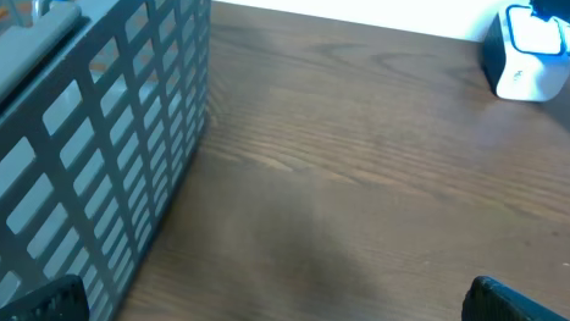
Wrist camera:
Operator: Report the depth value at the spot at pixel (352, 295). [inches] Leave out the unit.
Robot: 14.5
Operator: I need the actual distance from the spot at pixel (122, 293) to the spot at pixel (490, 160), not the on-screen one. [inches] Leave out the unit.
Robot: 17.1
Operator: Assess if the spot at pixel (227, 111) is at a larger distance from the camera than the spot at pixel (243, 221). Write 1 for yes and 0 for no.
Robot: 1
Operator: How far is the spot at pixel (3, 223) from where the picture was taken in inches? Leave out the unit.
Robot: 5.6
